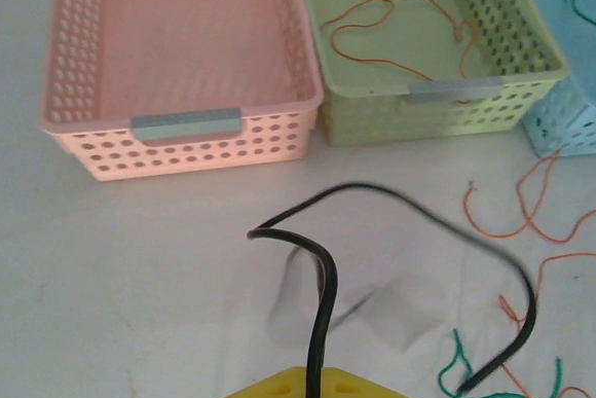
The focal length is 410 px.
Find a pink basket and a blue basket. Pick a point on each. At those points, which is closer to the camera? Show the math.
Pink basket: at (170, 82), depth: about 41.1 cm
Blue basket: at (588, 113), depth: about 33.3 cm
Depths: 33.3 < 41.1
Closer to the camera: blue basket
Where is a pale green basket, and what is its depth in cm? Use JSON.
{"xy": [375, 101], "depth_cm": 32.4}
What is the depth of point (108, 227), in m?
0.343
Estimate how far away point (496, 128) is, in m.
0.398
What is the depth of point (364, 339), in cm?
31.4
